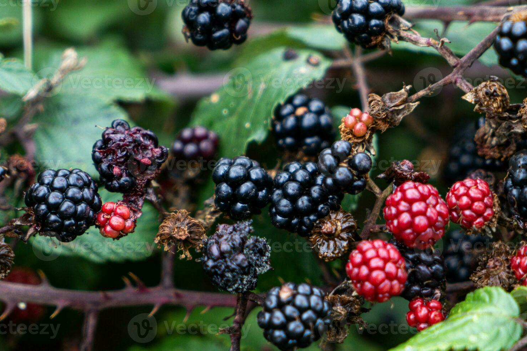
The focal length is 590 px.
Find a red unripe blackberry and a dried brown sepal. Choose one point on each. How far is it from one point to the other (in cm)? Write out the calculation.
Red unripe blackberry: at (416, 214), depth: about 13.2 cm
Dried brown sepal: at (403, 173), depth: about 14.1 cm
Offset across the image: about 0.9 cm
Depth offset = 14.1 - 13.2 = 0.9 cm
Straight-line distance = sqrt(offset across the image^2 + depth offset^2) = sqrt(0.9^2 + 0.9^2) = 1.3 cm
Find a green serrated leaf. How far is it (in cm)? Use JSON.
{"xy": [255, 97], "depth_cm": 18.3}
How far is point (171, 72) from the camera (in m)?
0.25
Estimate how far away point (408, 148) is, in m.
0.23
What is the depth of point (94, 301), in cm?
15.9
